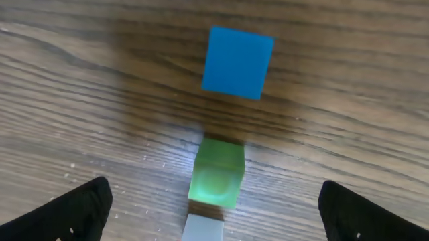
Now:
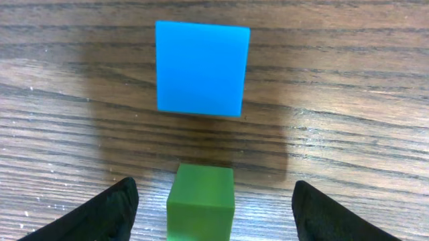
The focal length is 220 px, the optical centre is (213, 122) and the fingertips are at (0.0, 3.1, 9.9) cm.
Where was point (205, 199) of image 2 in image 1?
[224, 163]
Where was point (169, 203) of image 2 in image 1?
[197, 162]
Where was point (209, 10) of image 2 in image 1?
[244, 22]
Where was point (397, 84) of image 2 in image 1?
[378, 93]
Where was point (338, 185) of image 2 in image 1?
[326, 171]
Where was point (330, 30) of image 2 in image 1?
[331, 47]
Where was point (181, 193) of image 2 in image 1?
[206, 156]
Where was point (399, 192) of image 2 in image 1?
[374, 182]
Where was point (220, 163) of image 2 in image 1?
[235, 140]
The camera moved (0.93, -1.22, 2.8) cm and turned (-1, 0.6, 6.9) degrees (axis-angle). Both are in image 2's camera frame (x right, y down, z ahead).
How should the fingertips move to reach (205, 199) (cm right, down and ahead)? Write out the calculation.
Same point in image 1: (224, 163)
Lens distortion: small
Corrected for the turn = (224, 163) rotated by (1, -0.6, -6.9) degrees = (226, 158)
Parallax in y = 158 − 199 = -41 px
Pixels from centre = 158 − 122 = 36 px
Depth = (focal length × move down − pixels from centre × move ahead) ÷ parallax = (220 × (-1.22) − 36 × 2.8) ÷ (-41) = (-268.4 − 100.8) ÷ (-41) = -369.2 ÷ (-41) = 9.0 cm
Right of the camera = (x − centre x) × depth ÷ focal length = (205 − 213) × 9.0 ÷ 220 = -0.3 cm
Down from the camera = (y − centre y) × depth ÷ focal length = (199 − 122) × 9.0 ÷ 220 = 3.1 cm
Offset = (right, down, depth) − fingertips = (-0.3, 3.1, 9.0) − (0.0, 3.1, 9.9) = (-0.3, 0.0, -0.9) cm
If I closed now, would that point be between the fingertips? yes
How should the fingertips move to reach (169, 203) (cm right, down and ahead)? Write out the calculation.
Same point in image 1: (197, 162)
Lens distortion: small
Corrected for the turn = (197, 162) rotated by (1, -0.6, -6.9) degrees = (199, 160)
Parallax in y = 160 − 203 = -43 px
Pixels from centre = 160 − 122 = 38 px
Depth = (focal length × move down − pixels from centre × move ahead) ÷ parallax = (220 × (-1.22) − 38 × 2.8) ÷ (-43) = (-268.4 − 106.4) ÷ (-43) = -374.8 ÷ (-43) = 8.7 cm
Right of the camera = (x − centre x) × depth ÷ focal length = (169 − 213) × 8.7 ÷ 220 = -1.7 cm
Down from the camera = (y − centre y) × depth ÷ focal length = (203 − 122) × 8.7 ÷ 220 = 3.2 cm
Offset = (right, down, depth) − fingertips = (-1.7, 3.2, 8.7) − (0.0, 3.1, 9.9) = (-1.7, 0.1, -1.2) cm
If I closed now, would that point be between the fingertips? yes
